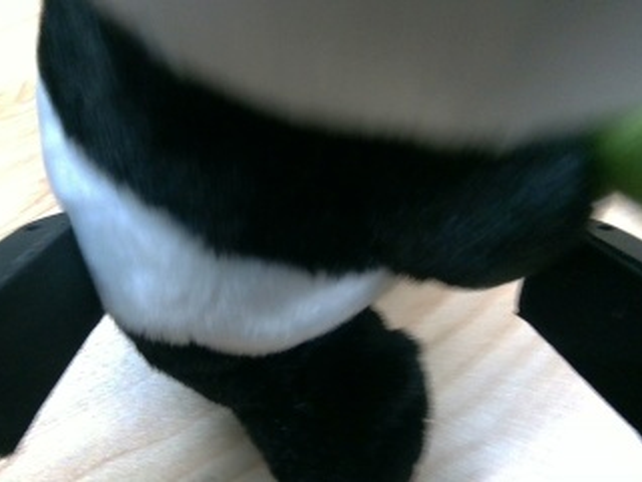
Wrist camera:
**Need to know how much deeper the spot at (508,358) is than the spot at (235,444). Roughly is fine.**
around 22 mm

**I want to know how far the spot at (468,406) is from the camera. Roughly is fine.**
around 138 mm

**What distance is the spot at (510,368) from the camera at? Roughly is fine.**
around 146 mm

